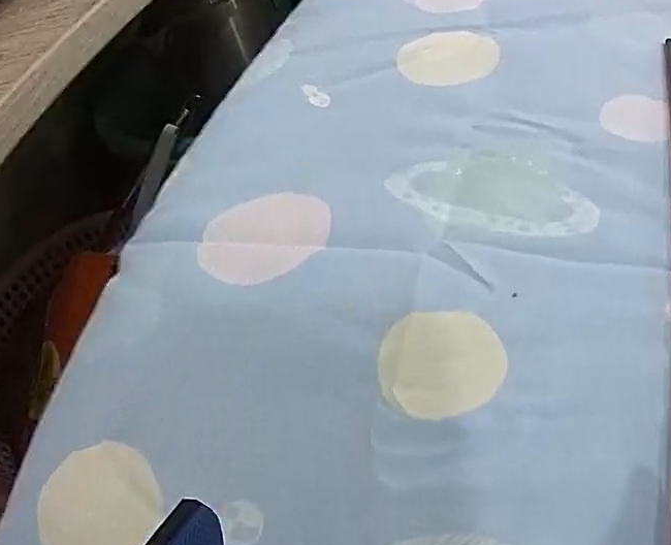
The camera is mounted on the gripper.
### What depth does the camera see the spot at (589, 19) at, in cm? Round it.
27 cm.

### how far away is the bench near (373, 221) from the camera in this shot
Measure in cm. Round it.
21 cm.

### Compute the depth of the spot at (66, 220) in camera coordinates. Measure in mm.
651 mm.

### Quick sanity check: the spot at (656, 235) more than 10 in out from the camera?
No.

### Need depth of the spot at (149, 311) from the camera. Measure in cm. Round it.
21 cm.

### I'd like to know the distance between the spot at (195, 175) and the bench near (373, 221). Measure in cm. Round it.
9 cm.

